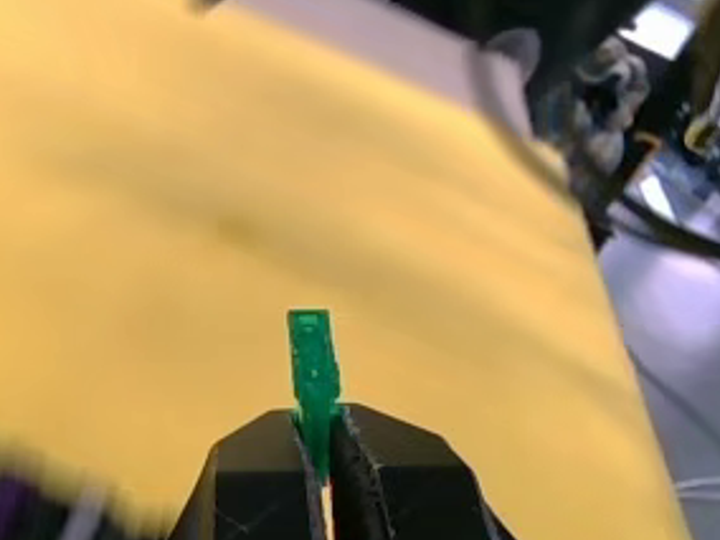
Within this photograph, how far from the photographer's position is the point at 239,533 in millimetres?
69

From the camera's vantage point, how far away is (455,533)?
0.071 meters

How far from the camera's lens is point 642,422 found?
0.368m

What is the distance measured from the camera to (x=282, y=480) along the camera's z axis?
0.247 ft
